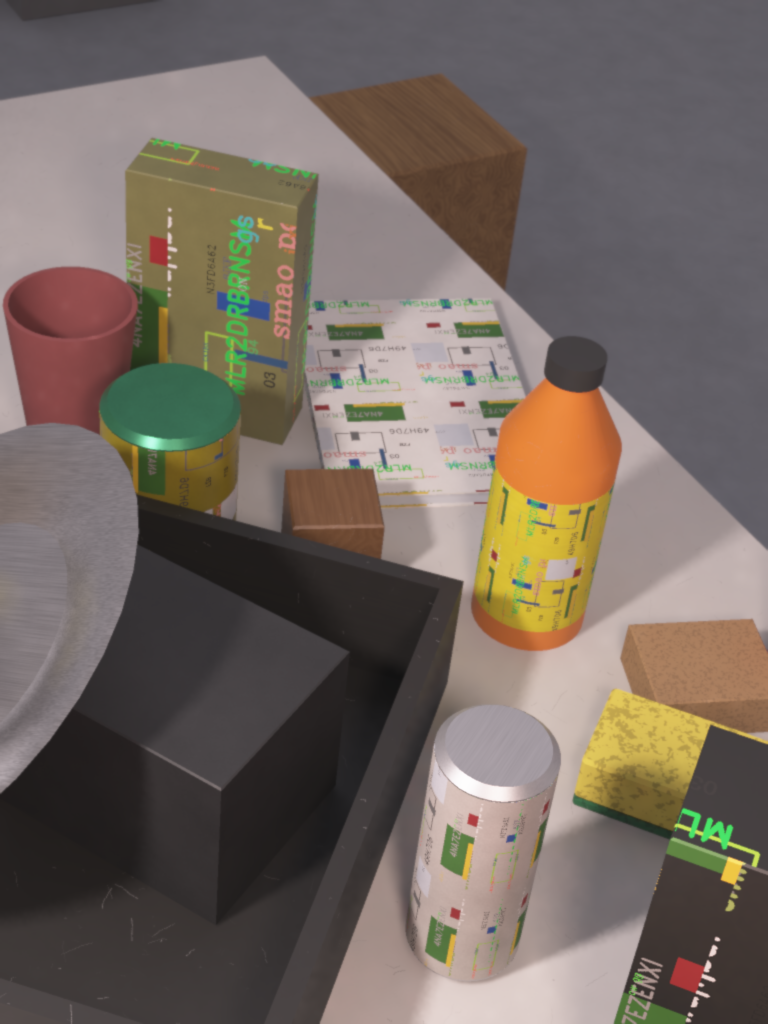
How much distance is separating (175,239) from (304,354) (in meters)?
0.118

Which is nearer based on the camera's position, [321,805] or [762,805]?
[762,805]

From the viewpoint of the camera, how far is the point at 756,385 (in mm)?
2364

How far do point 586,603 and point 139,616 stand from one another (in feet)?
0.884

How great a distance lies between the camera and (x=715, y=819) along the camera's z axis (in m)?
0.596

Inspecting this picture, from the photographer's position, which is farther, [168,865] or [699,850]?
[168,865]

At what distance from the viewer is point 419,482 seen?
1034 mm

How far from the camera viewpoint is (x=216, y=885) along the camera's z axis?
2.537ft

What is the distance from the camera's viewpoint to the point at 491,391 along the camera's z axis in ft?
3.638

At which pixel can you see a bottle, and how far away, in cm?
[548, 504], 88.1 cm

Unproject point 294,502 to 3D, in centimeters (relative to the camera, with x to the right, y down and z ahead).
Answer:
(-4.9, -0.5, 94.9)

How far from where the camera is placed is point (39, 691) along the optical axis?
2.353 ft

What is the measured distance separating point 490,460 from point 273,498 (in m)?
0.135

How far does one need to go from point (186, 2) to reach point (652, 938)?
2738 millimetres

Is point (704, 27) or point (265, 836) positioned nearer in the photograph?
point (265, 836)

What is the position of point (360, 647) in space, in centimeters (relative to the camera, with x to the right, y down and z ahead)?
(-1.2, 7.1, 91.3)

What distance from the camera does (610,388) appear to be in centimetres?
232.9

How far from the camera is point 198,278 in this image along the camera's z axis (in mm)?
1003
